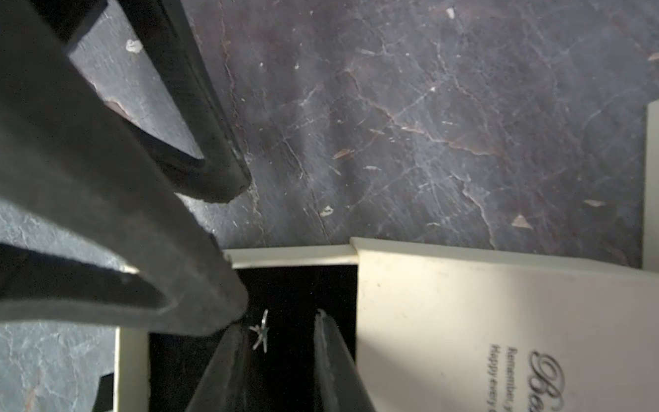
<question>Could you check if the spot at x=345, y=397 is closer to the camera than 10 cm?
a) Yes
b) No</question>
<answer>a) Yes</answer>
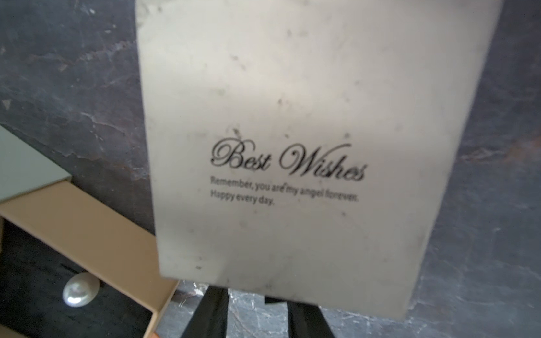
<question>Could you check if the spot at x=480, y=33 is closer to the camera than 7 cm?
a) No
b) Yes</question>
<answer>b) Yes</answer>
